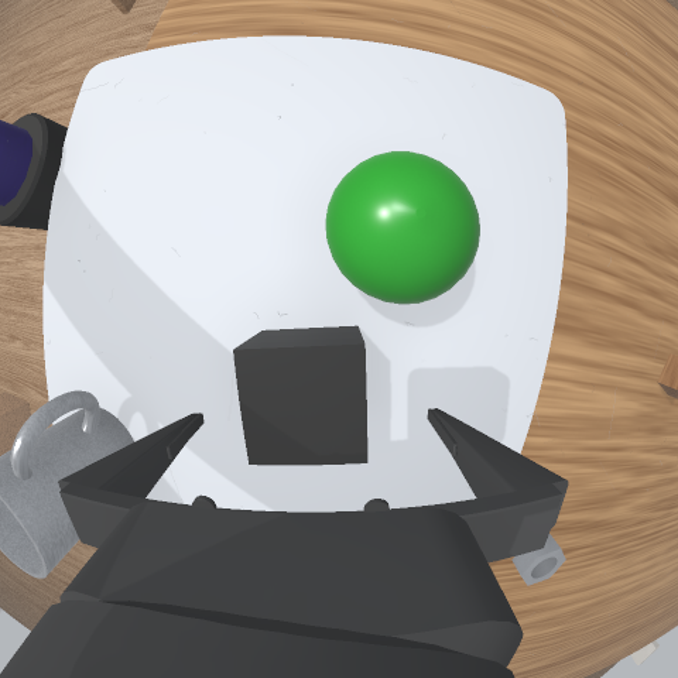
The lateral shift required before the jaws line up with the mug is 5.5 inches left.
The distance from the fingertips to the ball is 3.2 inches.
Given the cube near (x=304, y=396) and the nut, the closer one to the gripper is the cube.
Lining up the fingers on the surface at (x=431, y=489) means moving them 2.8 inches right and 2.9 inches down.
